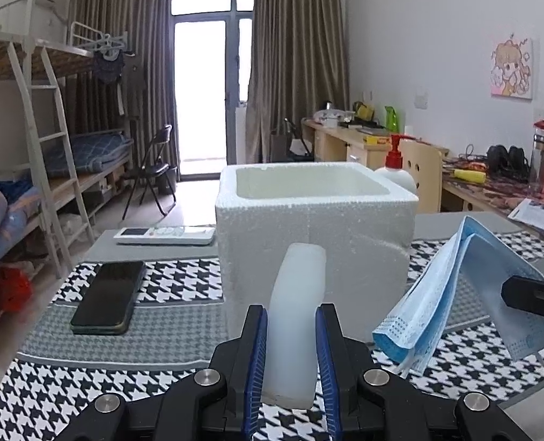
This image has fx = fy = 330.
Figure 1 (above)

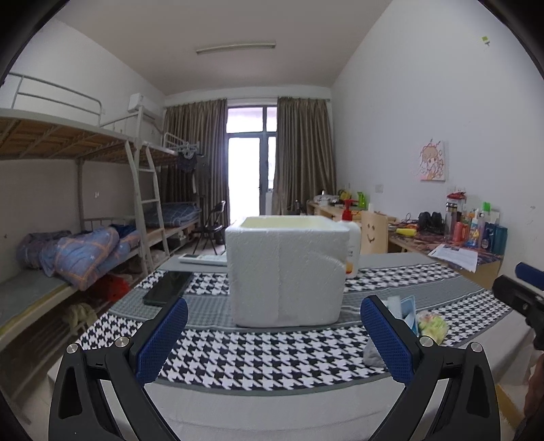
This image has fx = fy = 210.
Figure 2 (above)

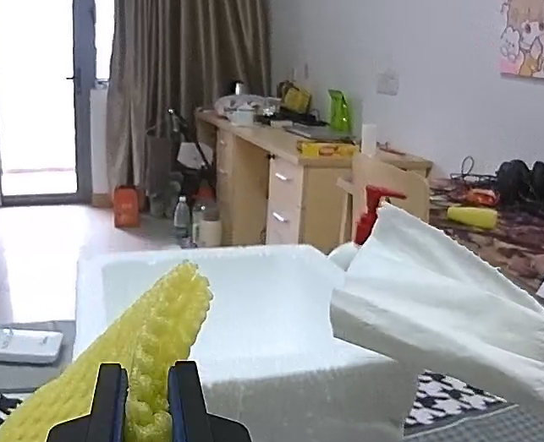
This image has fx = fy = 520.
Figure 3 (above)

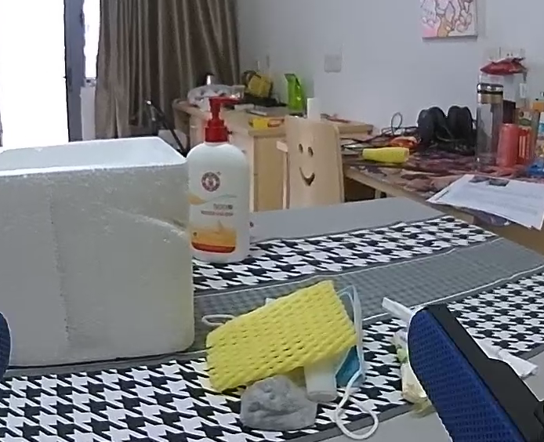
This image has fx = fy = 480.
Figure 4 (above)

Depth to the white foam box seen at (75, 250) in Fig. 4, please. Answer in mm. 326
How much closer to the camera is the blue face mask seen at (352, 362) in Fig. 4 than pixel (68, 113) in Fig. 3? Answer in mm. 3150
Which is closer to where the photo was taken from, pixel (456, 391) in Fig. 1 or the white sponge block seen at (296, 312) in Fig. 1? white sponge block seen at (296, 312) in Fig. 1
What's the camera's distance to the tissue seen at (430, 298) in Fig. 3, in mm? 185
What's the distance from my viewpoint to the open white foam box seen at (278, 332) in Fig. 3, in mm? 382
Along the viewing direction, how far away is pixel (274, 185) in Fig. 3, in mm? 2074
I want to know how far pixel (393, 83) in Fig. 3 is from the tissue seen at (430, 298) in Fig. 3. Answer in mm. 2151
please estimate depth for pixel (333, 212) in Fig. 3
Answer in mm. 1856
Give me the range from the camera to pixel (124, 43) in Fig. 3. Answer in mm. 3320
